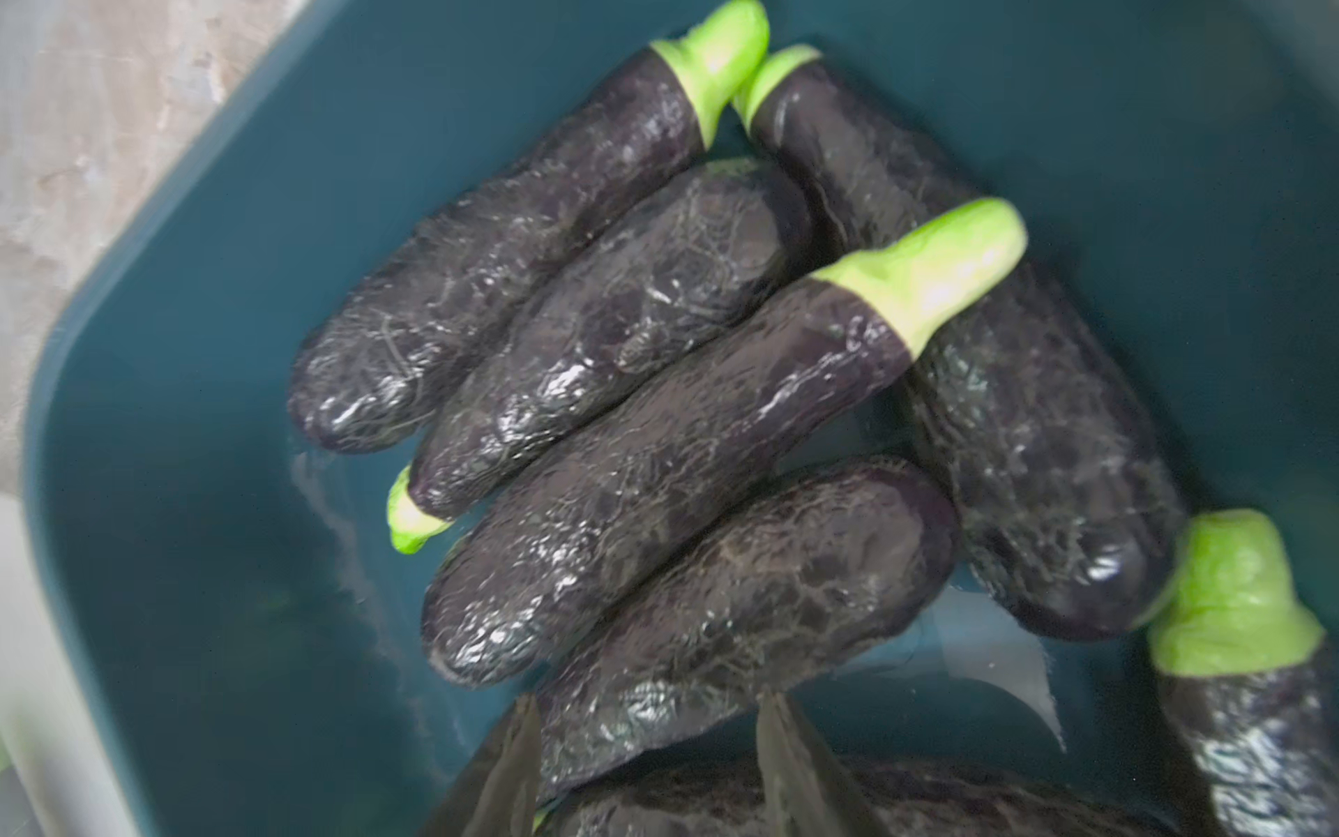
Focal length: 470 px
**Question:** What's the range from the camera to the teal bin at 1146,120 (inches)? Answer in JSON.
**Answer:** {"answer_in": 3.1}

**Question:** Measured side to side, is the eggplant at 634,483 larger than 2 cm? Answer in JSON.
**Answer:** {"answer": true}

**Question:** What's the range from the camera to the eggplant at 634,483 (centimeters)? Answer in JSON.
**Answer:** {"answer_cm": 10.8}

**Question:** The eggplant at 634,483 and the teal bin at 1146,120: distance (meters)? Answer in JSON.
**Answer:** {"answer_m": 0.109}

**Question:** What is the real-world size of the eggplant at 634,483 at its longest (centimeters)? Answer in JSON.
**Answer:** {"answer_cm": 16.0}

